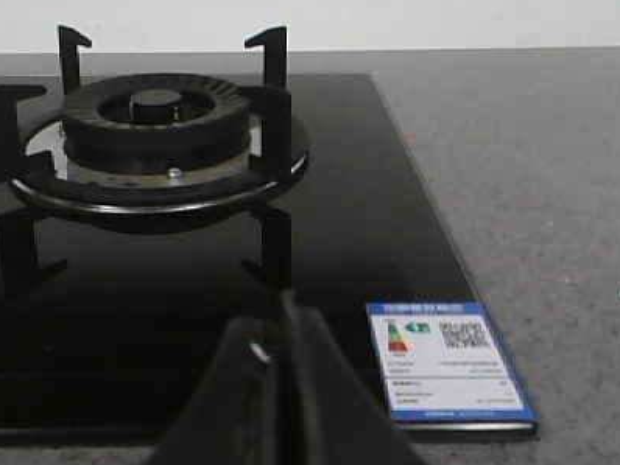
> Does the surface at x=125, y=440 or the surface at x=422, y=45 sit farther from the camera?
surface at x=422, y=45
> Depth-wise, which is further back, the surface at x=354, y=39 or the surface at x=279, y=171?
surface at x=354, y=39
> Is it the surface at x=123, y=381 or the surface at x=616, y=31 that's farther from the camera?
surface at x=616, y=31
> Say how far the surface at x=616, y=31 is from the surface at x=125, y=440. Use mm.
654
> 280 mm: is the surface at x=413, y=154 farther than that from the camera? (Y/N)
Y
